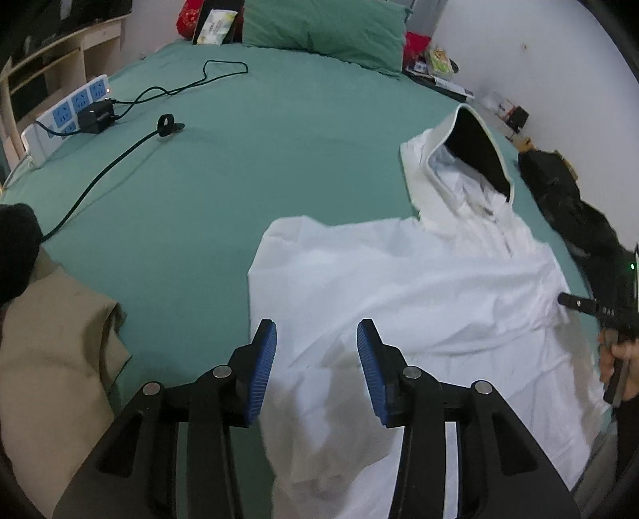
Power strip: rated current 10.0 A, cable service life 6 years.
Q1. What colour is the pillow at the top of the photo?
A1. Green

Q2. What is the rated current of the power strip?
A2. 10.0 A

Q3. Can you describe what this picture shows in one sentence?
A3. A pair of black gripper jaws reaches toward a white hooded garment laid on a green-covered bed, with a power strip, cables and other clothes around it.

Q4. How far is the green bed near (247,167) located from the surface at (518,236)? Give it in mm. Answer in a sentence.
A4. The green bed near (247,167) and the surface at (518,236) sit about 369 mm from each other.

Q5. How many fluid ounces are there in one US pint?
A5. 16 fluid ounces

Q6. Depth of the surface at (518,236) from the viewer? Give it in mm. Answer in a sentence.
A6. The picture puts the surface at (518,236) at a depth of 270 mm.

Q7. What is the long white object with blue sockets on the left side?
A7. It is a power strip.

Q8. Camera-to-green bed near (247,167) range? Give it in mm. Answer in a sentence.
A8. Along the camera's viewing axis, the green bed near (247,167) is 220 mm out.

